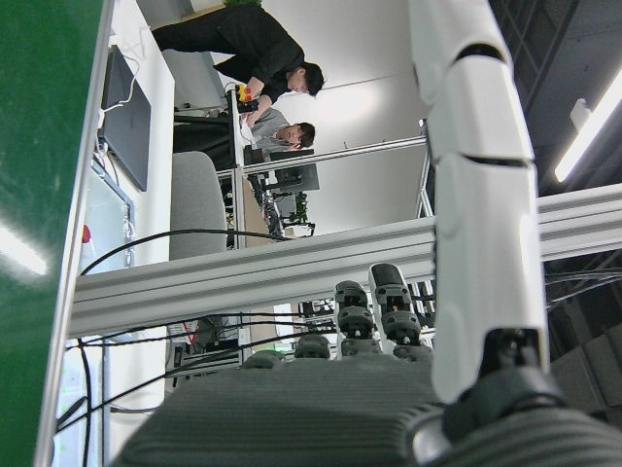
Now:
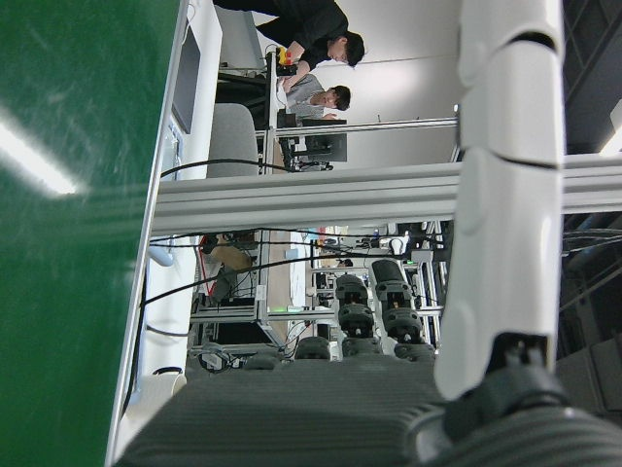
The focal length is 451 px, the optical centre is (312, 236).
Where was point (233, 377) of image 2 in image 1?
on the gripper
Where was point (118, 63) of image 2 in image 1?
out of view
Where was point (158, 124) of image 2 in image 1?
[67, 229]
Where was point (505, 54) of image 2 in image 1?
moved
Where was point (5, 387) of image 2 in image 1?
out of view
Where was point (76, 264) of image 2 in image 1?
out of view
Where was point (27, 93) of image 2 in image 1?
out of view
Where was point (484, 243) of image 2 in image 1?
on the gripper
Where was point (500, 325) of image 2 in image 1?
on the gripper
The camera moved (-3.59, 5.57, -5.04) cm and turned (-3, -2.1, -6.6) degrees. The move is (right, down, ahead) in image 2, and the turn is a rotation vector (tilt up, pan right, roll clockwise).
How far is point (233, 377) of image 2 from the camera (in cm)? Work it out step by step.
Same point in image 1: it moves with the camera, so can't triangulate
Depth ~ 9.1 cm
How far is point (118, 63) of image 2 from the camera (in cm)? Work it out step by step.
Same point in image 1: out of view, so can't triangulate
Depth ~ 33.3 cm
